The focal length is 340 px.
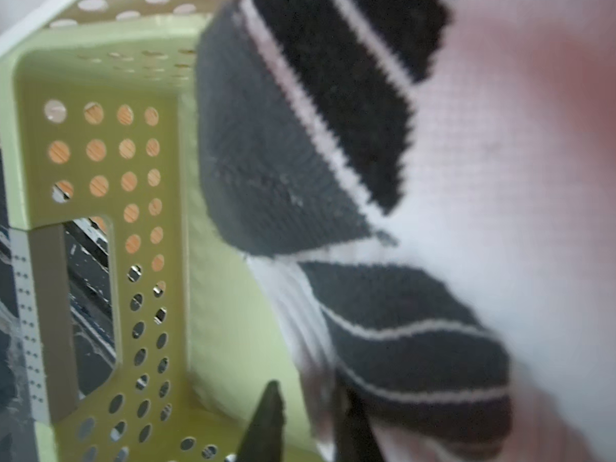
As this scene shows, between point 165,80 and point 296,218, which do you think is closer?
point 296,218

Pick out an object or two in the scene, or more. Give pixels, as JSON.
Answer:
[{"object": "sock", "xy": [573, 178]}]

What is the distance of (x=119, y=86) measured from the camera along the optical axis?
0.151m

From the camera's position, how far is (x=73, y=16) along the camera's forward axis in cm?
10.7

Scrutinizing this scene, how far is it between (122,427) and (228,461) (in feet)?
0.204

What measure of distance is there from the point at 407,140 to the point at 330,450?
73 mm

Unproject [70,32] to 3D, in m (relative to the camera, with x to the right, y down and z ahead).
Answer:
(-0.076, -0.059, 0.105)

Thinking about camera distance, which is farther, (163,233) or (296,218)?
(163,233)

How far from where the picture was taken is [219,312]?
21.4cm

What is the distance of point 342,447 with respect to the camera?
75 millimetres

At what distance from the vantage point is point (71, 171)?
0.140 m

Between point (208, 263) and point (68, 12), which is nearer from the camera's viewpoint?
point (68, 12)

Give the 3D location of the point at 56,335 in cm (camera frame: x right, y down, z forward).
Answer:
(-10.4, 4.0, 14.7)

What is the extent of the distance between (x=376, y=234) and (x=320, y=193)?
1.2 centimetres

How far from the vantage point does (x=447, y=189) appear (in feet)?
0.176

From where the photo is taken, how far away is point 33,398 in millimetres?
149

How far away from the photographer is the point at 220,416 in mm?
231

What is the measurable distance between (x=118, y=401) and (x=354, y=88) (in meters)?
0.192
